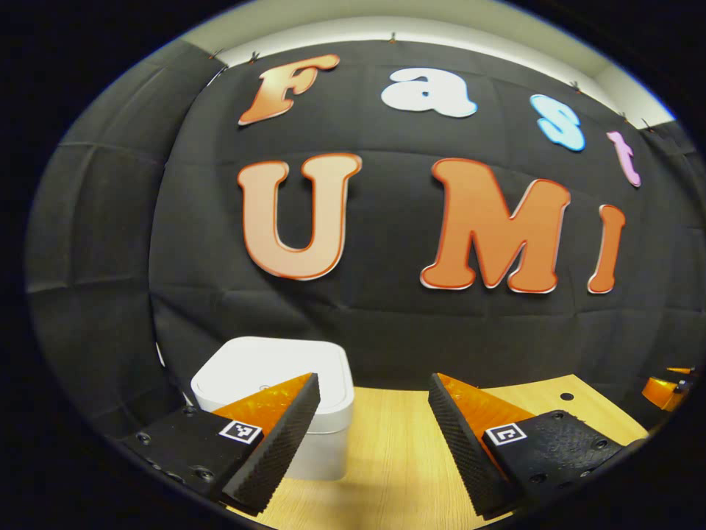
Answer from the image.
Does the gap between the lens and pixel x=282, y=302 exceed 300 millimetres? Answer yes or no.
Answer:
Yes
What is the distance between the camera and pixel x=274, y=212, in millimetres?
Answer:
~396 millimetres
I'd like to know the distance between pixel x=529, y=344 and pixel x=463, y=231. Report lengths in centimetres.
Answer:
~33.6 centimetres
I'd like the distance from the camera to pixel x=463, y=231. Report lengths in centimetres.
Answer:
~34.5 centimetres
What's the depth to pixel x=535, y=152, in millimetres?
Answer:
~297 millimetres
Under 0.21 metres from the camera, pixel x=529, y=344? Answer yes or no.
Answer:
No
